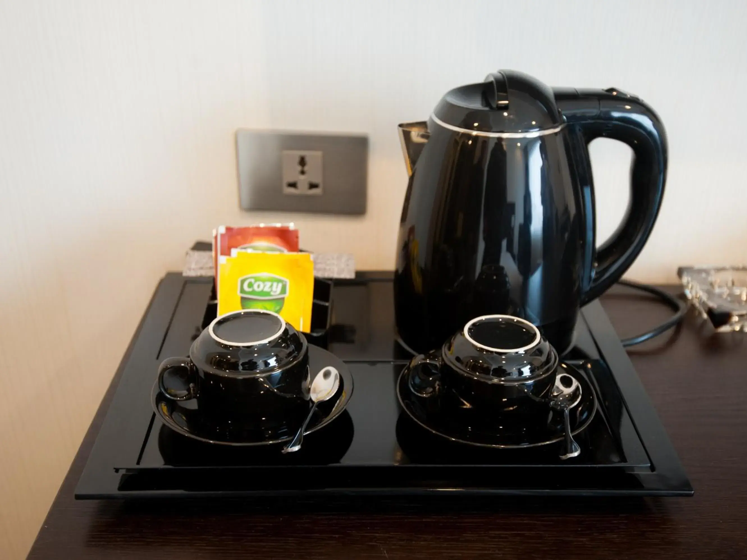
For a two-finger grasp, how wide is the black electric kettle?
18.0 cm
How wide should I open the fingers to get around the black ceramic cup at (242, 368)?
9.9 cm
Determine the length of the black saucer at (259, 427).
12.4 cm
